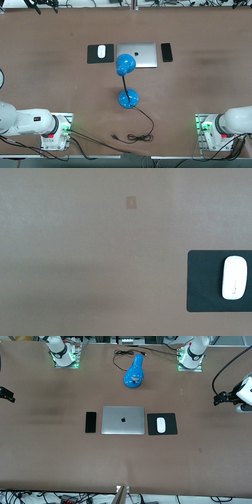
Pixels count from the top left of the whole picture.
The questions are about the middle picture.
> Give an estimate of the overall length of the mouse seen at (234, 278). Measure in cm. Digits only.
11.2
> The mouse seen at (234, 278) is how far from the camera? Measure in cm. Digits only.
54.2
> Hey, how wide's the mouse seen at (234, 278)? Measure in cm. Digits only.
6.1
